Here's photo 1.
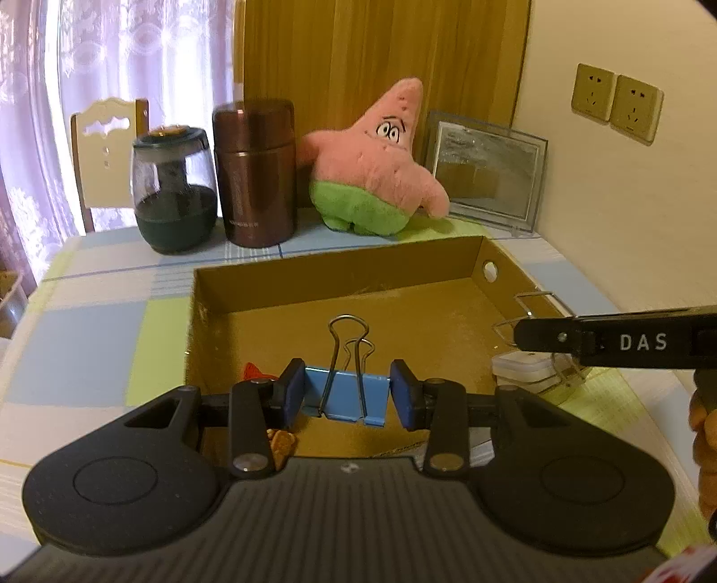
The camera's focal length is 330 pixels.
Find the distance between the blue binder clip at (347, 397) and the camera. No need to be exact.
Approx. 0.14 m
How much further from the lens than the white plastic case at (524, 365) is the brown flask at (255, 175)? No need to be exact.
Approx. 0.14 m
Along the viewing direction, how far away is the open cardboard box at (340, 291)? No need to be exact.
Approx. 0.37 m
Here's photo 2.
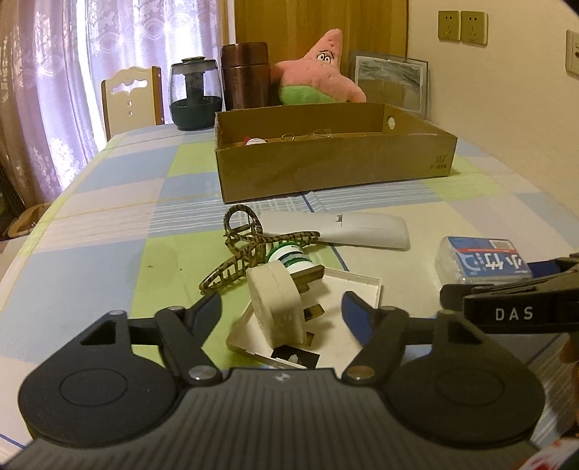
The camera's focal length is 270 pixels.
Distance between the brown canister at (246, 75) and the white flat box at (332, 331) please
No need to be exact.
Approx. 0.54 m
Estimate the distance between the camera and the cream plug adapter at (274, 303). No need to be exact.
Approx. 0.13 m
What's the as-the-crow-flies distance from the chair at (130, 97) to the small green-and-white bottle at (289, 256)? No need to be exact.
Approx. 1.28 m
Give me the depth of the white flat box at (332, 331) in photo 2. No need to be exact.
Approx. 0.17 m
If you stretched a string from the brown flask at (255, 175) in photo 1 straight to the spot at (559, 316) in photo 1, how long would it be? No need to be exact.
Approx. 0.38 m
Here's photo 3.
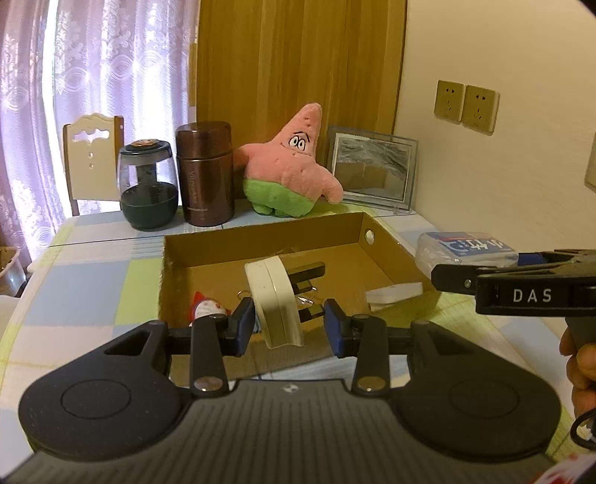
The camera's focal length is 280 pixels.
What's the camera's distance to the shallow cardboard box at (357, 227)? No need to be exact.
Approx. 0.49 m
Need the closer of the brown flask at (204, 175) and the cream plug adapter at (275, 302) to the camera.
The cream plug adapter
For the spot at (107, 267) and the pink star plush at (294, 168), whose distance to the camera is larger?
The pink star plush at (294, 168)
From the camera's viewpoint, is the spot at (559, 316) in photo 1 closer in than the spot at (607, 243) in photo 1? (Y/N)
Y
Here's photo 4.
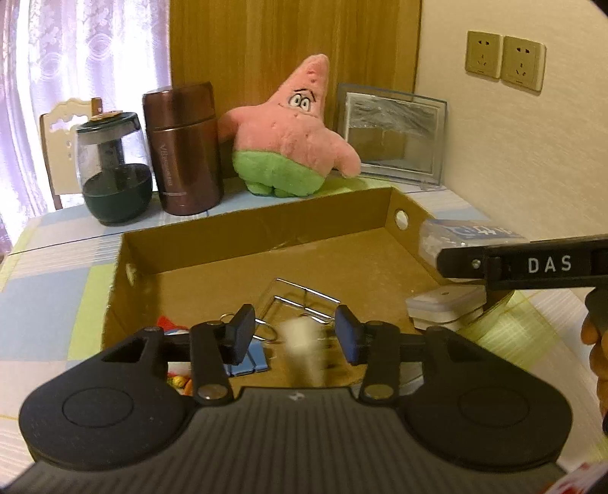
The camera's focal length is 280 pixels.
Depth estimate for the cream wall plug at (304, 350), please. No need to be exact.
Approx. 0.23 m
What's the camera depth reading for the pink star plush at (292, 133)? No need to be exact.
Approx. 0.38 m
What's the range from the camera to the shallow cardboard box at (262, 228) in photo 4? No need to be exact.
Approx. 0.32 m
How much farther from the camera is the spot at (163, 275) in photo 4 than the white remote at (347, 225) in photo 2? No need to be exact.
0.06 m
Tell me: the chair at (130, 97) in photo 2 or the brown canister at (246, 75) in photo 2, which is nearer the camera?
The brown canister
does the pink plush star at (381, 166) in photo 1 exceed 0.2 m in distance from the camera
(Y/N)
Y
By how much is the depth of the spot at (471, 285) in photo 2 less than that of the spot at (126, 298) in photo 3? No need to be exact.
0.20 m
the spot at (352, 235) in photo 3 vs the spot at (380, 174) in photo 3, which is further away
The spot at (380, 174) in photo 3
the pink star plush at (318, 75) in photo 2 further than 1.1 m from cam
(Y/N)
N
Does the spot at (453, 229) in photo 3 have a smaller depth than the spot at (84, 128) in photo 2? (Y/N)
Y
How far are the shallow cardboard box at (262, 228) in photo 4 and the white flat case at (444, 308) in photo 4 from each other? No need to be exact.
Approx. 0.21 m
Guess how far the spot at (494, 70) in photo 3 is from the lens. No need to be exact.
Approx. 0.35 m
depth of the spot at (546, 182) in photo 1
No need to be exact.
Approx. 0.51 m
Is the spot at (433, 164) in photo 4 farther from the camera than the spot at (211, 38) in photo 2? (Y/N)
N
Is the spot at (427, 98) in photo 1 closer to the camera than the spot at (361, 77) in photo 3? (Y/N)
Y
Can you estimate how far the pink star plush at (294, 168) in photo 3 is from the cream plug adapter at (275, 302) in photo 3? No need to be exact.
Approx. 0.42 m
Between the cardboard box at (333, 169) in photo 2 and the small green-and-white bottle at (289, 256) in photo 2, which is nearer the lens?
The small green-and-white bottle
